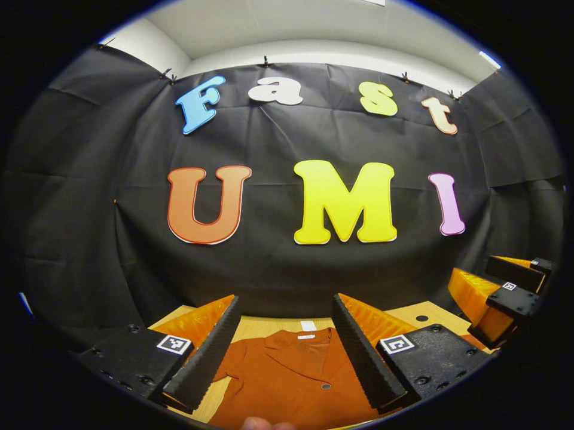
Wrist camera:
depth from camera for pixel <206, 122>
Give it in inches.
20.5 in
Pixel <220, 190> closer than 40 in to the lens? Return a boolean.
True
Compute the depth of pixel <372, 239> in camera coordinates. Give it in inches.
20.5 in
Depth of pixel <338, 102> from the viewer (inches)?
21.5 in
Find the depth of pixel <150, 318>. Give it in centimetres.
50.2 cm
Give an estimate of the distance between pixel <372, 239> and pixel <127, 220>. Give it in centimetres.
80.3 cm
